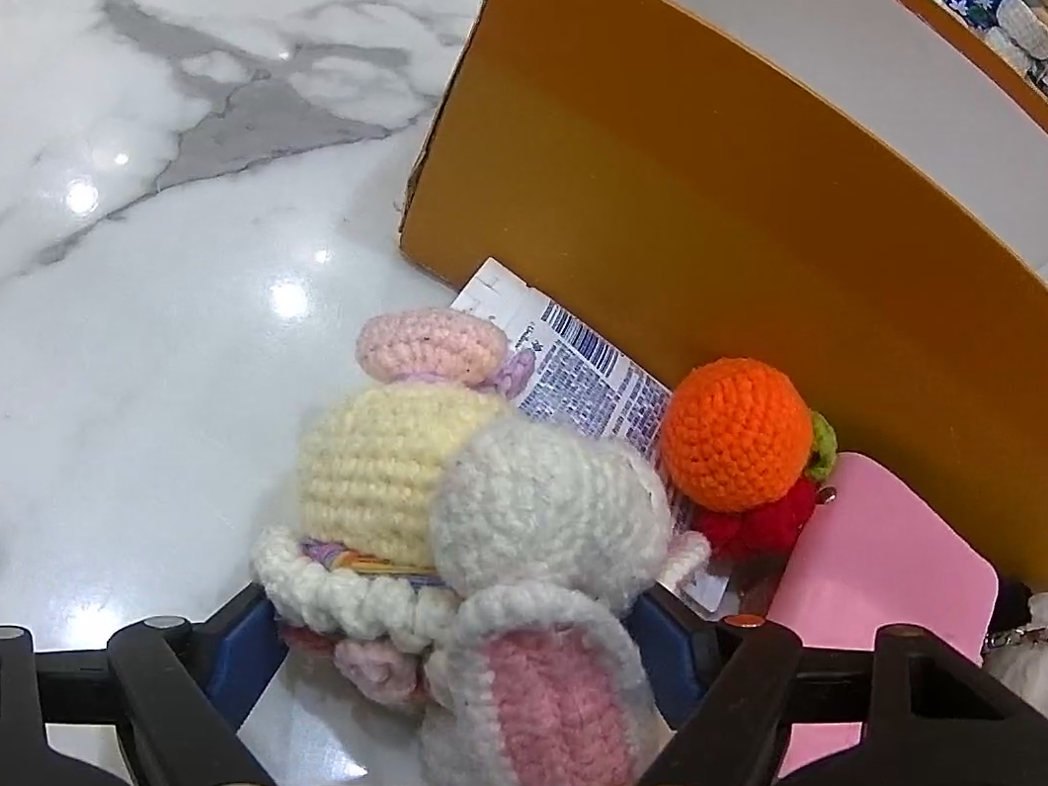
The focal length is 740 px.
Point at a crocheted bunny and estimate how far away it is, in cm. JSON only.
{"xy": [534, 545], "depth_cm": 11.6}
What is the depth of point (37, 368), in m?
0.173
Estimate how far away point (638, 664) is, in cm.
11.5
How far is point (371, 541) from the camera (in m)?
0.127
